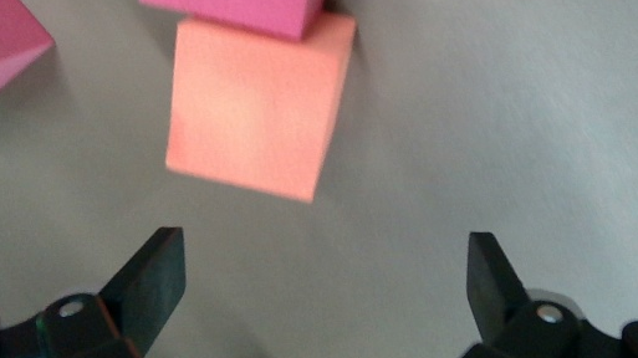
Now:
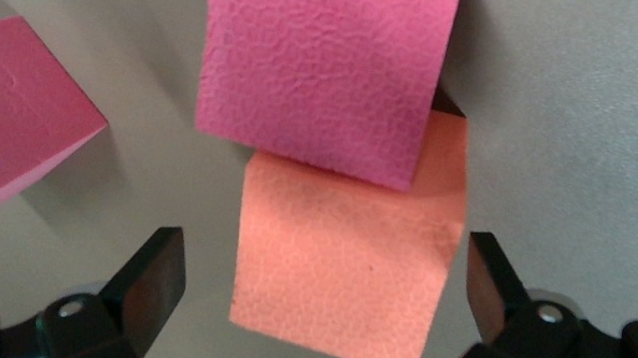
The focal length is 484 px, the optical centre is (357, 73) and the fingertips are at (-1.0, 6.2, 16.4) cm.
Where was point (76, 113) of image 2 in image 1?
[25, 29]
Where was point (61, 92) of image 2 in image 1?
[11, 11]
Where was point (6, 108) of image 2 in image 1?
out of view
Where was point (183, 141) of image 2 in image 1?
[122, 53]
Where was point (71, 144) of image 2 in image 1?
[21, 53]
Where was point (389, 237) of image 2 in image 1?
[288, 77]
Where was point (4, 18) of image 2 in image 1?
out of view
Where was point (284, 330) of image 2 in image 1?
[209, 165]
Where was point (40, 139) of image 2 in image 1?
out of view
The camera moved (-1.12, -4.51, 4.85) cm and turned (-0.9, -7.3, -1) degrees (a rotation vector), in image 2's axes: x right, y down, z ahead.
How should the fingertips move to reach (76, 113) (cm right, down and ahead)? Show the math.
Match in image 1: (25, 29)
Lens distortion: small
Without the rotation = (25, 29) rotated by (0.9, 7.3, 1) degrees = (109, 20)
Parallax in y = 20 − 113 = -93 px
Pixels from centre = 20 − 73 = -53 px
Depth = (focal length × move down − pixels from centre × move ahead) / parallax = (484 × (-4.51) − (-53) × 4.85) / (-93) = (-2182.84 − (-257.05)) / (-93) = -1925.79 / (-93) = 20.7 cm
Right of the camera = (x − centre x) × depth / focal length = (76 − 357) × 20.7 / 484 = -12.0 cm
Down from the camera = (y − centre y) × depth / focal length = (113 − 73) × 20.7 / 484 = 1.7 cm
Offset = (right, down, depth) − fingertips = (-12.0, 1.7, 20.7) − (-1.0, 6.2, 16.4) = (-11.0, -4.5, 4.3) cm
Is that point where the fingertips would close? no
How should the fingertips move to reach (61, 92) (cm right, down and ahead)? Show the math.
Match in image 1: (11, 11)
Lens distortion: small
Without the rotation = (11, 11) rotated by (0.9, 7.3, 1) degrees = (97, 3)
Parallax in y = 3 − 92 = -89 px
Pixels from centre = 3 − 73 = -70 px
Depth = (focal length × move down − pixels from centre × move ahead) / parallax = (484 × (-4.51) − (-70) × 4.85) / (-89) = (-2182.84 − (-339.5)) / (-89) = -1843.34 / (-89) = 20.7 cm
Right of the camera = (x − centre x) × depth / focal length = (61 − 357) × 20.7 / 484 = -12.7 cm
Down from the camera = (y − centre y) × depth / focal length = (92 − 73) × 20.7 / 484 = 0.8 cm
Offset = (right, down, depth) − fingertips = (-12.7, 0.8, 20.7) − (-1.0, 6.2, 16.4) = (-11.7, -5.4, 4.3) cm
Is that point where the fingertips would close? no
